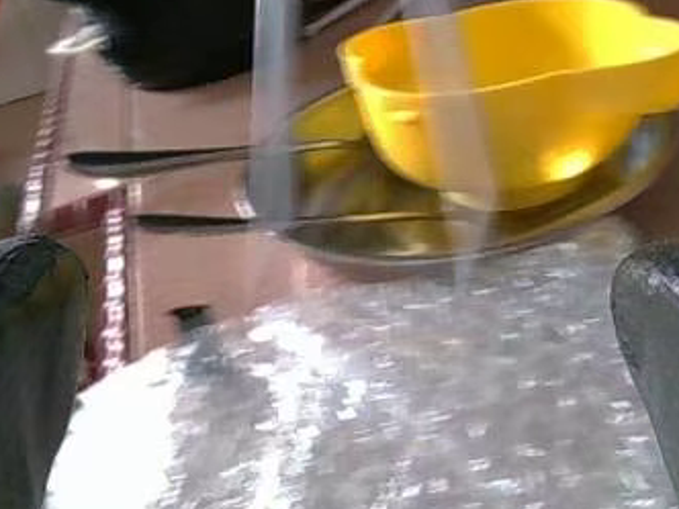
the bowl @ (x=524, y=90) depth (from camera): 0.258 m
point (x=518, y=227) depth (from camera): 0.259 m
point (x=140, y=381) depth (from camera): 0.255 m
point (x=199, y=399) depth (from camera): 0.242 m
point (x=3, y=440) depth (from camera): 0.073 m
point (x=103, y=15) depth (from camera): 0.507 m
